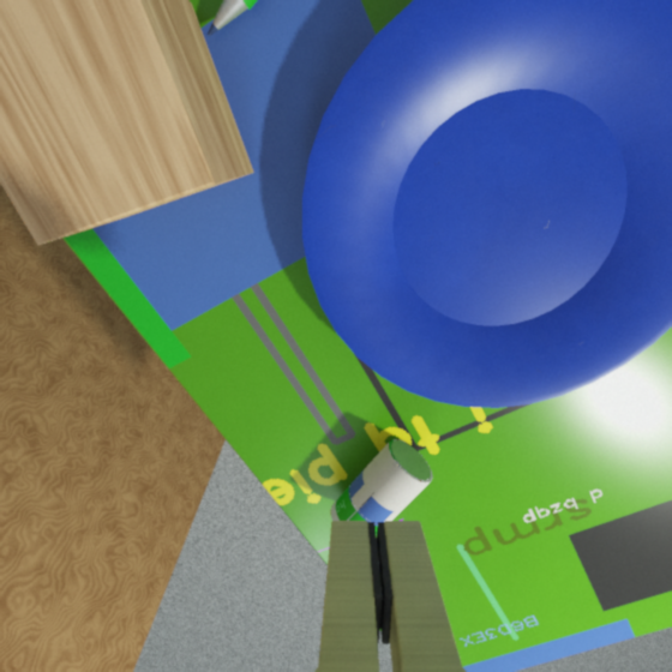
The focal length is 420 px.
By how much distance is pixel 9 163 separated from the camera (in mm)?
110

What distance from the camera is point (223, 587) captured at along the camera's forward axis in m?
1.65

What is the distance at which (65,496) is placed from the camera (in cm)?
49.8

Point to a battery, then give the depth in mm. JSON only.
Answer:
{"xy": [384, 485], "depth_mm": 194}

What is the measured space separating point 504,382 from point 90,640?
0.53 meters

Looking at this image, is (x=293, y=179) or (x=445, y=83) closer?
(x=445, y=83)

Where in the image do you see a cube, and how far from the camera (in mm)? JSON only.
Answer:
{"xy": [108, 112], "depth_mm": 105}

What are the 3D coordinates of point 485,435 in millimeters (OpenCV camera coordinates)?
(75, 49, 211)

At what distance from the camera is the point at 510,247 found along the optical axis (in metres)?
0.17

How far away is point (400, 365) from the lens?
0.18 m

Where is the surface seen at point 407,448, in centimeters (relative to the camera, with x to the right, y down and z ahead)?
(3.5, 5.5, 20.8)

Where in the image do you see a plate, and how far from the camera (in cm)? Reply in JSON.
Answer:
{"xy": [498, 197], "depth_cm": 16.1}

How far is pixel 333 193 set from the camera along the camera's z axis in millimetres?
152

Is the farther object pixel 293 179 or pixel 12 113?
pixel 293 179

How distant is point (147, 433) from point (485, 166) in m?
0.66

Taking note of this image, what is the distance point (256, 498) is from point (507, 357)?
1436 mm

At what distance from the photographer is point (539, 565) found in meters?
0.25

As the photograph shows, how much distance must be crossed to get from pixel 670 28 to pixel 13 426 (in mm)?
619

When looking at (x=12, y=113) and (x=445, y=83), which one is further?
(x=445, y=83)

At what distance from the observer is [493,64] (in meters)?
0.14
